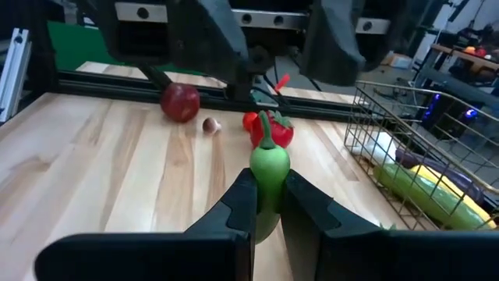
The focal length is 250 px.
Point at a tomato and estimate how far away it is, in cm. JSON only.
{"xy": [179, 101], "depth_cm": 43.2}
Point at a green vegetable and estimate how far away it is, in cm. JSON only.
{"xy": [395, 178], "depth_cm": 37.4}
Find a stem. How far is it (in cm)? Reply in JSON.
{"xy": [267, 144], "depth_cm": 9.5}
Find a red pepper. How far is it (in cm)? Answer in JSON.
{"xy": [281, 127], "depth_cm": 39.5}
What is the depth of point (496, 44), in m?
2.838
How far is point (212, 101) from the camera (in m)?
0.520
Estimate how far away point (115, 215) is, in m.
0.274
